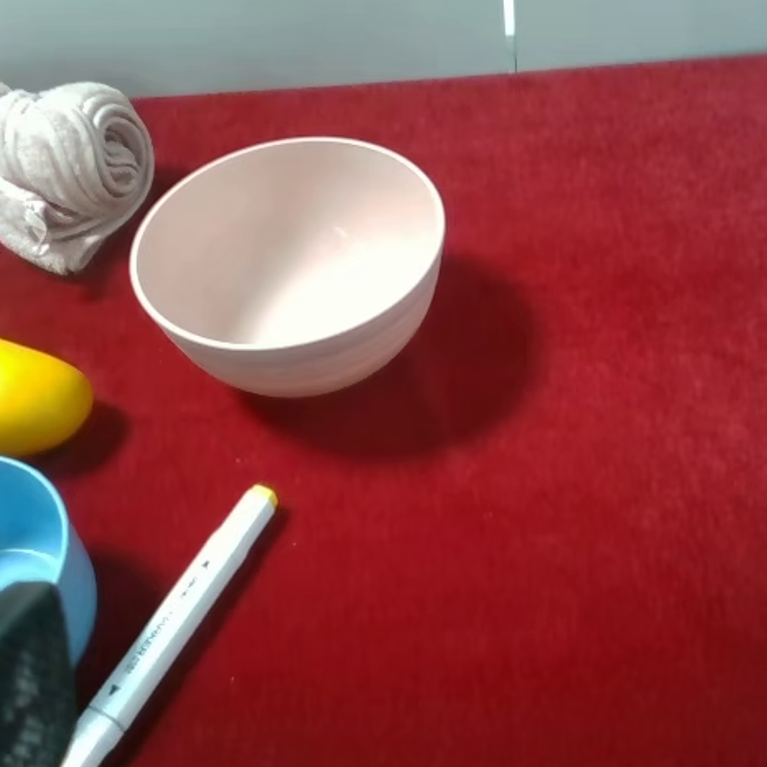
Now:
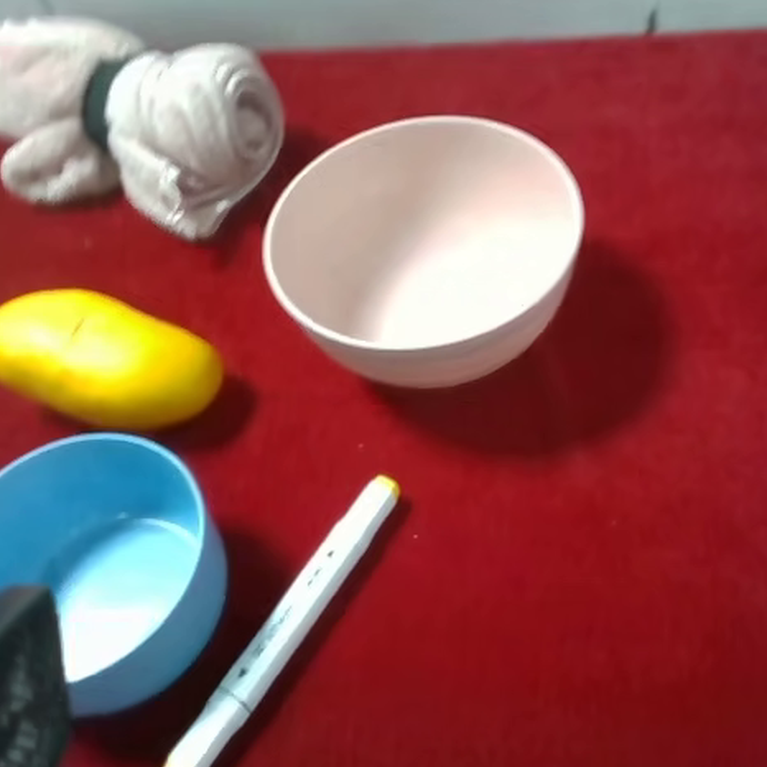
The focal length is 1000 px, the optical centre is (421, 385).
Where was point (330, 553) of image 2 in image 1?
[205, 564]
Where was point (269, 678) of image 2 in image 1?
[143, 695]
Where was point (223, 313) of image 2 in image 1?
[94, 342]
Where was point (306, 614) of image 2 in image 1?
[181, 624]
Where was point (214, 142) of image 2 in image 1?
[81, 173]
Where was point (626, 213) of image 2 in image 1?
[492, 230]
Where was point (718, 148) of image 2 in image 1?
[576, 170]
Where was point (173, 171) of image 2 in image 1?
[39, 203]
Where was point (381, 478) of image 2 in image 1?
[257, 487]
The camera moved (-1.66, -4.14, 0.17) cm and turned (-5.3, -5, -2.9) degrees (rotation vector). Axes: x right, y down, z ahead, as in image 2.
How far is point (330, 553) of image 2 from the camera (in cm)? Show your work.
In image 1: (205, 564)
Lens distortion: small
Without the rotation = (205, 564) rotated by (5.3, 5, 2.9) degrees = (291, 459)
Shift in y = 459 - 553 = -94 px
Pixels from centre = 459 - 385 = 74 px
Depth = (focal length * move down - pixels from centre * move ahead) / shift = (1000 * (-4.14) - 74 * 0.17) / (-94) = (-4140 - 12.58) / (-94) = -4152.58 / (-94) = 44.2 cm
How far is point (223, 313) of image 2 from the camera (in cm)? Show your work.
In image 1: (94, 342)
Lens distortion: small
Without the rotation = (94, 342) rotated by (5.3, 5, 2.9) degrees = (191, 237)
Shift in y = 237 - 313 = -76 px
Pixels from centre = 237 - 385 = -148 px
Depth = (focal length * move down - pixels from centre * move ahead) / shift = (1000 * (-4.14) - (-148) * 0.17) / (-76) = (-4140 - (-25.16)) / (-76) = -4114.84 / (-76) = 54.1 cm
